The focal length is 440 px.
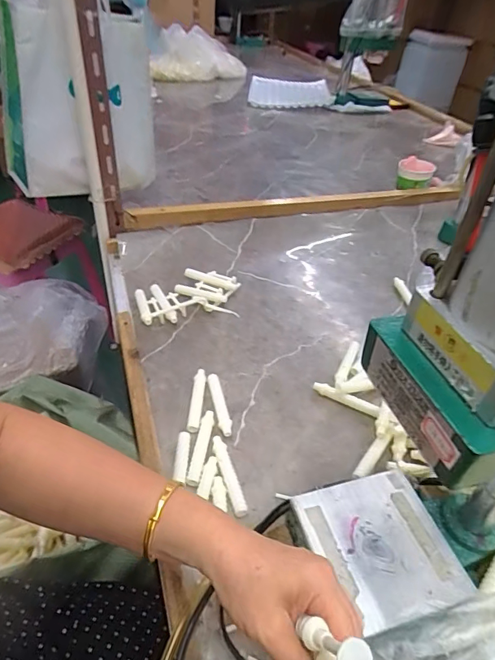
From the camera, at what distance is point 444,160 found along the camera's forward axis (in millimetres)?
1237

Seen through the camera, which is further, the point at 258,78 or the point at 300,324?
the point at 258,78

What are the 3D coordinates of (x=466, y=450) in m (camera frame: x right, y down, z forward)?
(0.097, 0.053, 0.194)

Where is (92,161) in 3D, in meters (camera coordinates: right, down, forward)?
(-0.263, -0.286, 0.738)

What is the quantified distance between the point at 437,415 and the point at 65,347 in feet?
2.701

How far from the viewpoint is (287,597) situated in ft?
0.883

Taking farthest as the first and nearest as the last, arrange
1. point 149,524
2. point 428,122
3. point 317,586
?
1. point 428,122
2. point 149,524
3. point 317,586

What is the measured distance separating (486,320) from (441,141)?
134.1 centimetres

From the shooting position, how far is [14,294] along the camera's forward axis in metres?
0.966

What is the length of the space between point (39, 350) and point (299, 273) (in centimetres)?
52.8

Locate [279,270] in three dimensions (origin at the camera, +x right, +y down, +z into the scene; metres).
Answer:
(0.061, -0.110, 0.815)

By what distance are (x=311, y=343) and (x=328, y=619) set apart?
42.9cm

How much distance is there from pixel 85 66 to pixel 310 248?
1.574 feet

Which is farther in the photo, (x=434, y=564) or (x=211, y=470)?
(x=211, y=470)

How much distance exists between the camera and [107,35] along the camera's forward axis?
2.206ft

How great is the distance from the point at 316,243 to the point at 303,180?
0.886 feet

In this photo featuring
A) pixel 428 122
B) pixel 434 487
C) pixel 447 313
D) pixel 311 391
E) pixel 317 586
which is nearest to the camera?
pixel 447 313

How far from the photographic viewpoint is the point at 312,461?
1.653 feet

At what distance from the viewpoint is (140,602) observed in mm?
483

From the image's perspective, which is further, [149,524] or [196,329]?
[196,329]

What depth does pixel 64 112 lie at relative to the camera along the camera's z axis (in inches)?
26.85

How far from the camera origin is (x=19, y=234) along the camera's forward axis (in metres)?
1.210

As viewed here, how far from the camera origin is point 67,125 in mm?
691
